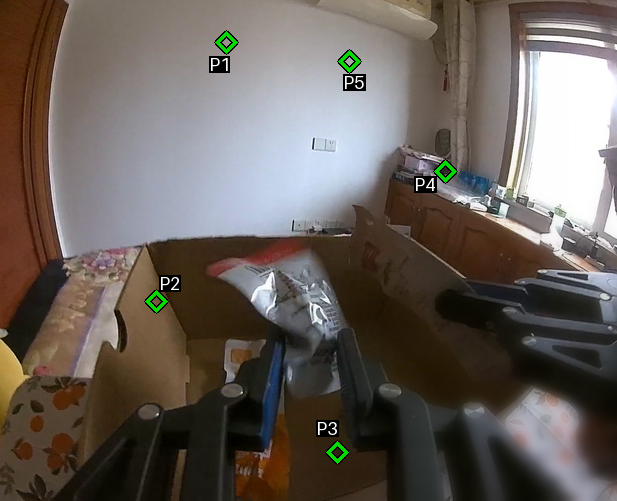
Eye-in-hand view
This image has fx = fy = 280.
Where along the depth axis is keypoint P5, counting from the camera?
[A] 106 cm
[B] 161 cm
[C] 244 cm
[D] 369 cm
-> B
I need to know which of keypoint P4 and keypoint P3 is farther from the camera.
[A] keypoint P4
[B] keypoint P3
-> A
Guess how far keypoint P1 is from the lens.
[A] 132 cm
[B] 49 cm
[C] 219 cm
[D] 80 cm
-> A
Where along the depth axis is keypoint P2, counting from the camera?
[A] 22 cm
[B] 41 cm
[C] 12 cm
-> A
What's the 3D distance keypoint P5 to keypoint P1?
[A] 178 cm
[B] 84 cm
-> B
